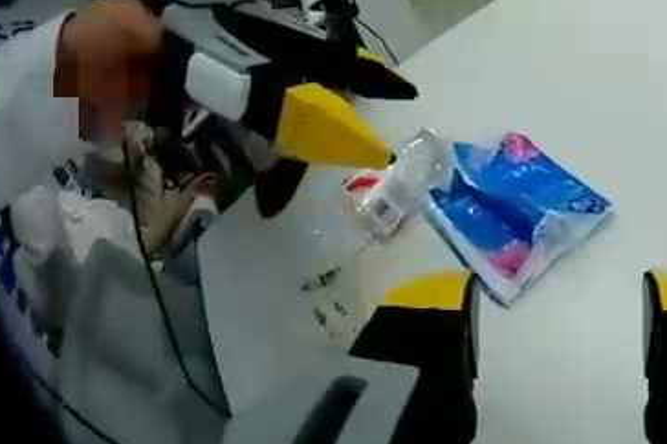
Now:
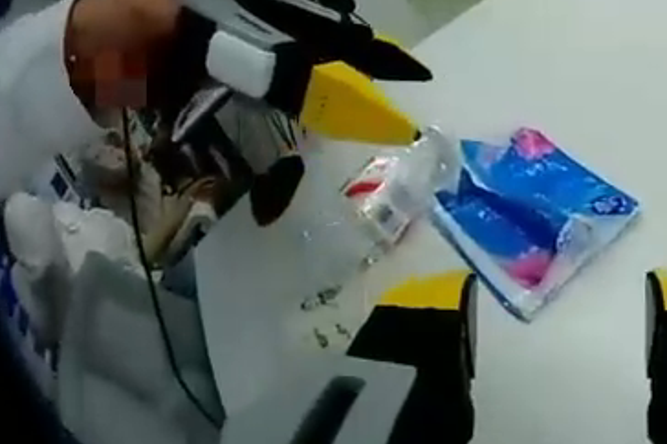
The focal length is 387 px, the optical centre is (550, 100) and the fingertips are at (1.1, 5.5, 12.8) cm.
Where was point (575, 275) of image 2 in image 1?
[550, 267]
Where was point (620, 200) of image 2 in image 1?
[595, 201]
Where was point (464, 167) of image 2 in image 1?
[456, 168]
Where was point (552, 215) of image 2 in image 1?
[532, 212]
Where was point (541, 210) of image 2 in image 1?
[523, 207]
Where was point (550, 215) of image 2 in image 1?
[531, 212]
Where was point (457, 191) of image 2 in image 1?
[449, 189]
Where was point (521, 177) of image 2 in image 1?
[507, 177]
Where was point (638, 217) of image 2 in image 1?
[611, 216]
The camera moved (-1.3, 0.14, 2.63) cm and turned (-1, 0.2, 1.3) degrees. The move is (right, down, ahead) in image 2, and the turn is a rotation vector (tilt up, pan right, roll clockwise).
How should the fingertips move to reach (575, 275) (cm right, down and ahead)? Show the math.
Match in image 1: (550, 267)
Lens distortion: large, but it mostly cancels out here
Without the rotation = (550, 267) rotated by (1, -0.2, -1.3) degrees = (552, 259)
Disparity in x = 552 - 575 = -23 px
Pixels from centre = 552 - 550 = 2 px
Depth = (focal length * move right - pixels from centre * move ahead) / disparity = (387 * (-1.3) - 2 * 2.63) / (-23) = (-503.1 - 5.26) / (-23) = -508.36 / (-23) = 22.1 cm
Right of the camera ≈ 1.5 cm
Down from the camera ≈ 10.8 cm
From the fingertips = (right, down, depth) - fingertips = (1.5, 10.8, 22.1) - (1.1, 5.5, 12.8) = (0.4, 5.3, 9.3) cm
Between the fingers? no
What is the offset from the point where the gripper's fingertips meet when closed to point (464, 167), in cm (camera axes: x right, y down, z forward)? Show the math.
Match in image 1: (456, 168)
Lens distortion: small
Without the rotation = (456, 168) rotated by (1, -0.2, -1.3) degrees = (456, 163)
Disparity in x = 456 - 464 = -8 px, too small to triangulate
Estimated depth ≈ 28.8 cm
Right of the camera ≈ -6.6 cm
Down from the camera ≈ 5.2 cm
From the fingertips = (right, down, depth) - fingertips = (-6.6, 5.2, 28.8) - (1.1, 5.5, 12.8) = (-7.7, -0.3, 16.0) cm
Between the fingers? no
